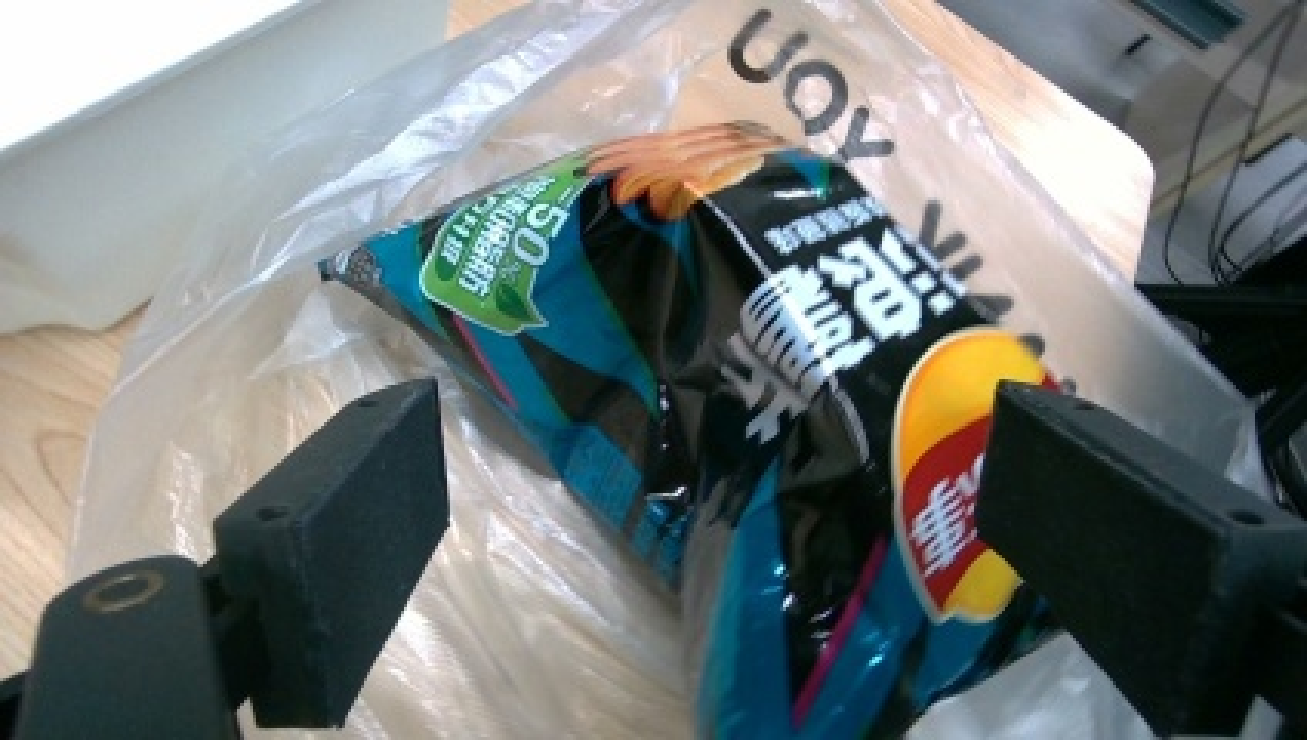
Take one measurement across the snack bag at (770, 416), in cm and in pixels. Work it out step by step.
True size ≈ 14.7 cm
Edge pixels: (561, 159), (982, 676)
Size in the image = √((982 - 561)² + (676 - 159)²) = 667 px
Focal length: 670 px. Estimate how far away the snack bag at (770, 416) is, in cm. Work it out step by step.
Depth = focal length · true size / size in the image = 670 · 14.7 / 667 = 14.8 cm
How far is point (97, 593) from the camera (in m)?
0.058
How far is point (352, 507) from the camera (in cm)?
7.2
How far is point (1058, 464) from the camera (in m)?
0.079
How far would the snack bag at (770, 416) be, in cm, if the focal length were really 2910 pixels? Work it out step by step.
Depth = focal length · true size / size in the image = 2910 · 14.7 / 667 = 64.1 cm
